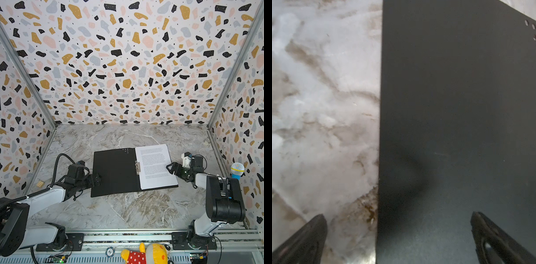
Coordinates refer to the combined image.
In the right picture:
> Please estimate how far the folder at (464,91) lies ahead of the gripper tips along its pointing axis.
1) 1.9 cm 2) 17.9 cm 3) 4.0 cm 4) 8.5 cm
4
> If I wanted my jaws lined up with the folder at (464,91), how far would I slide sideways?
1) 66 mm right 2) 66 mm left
1
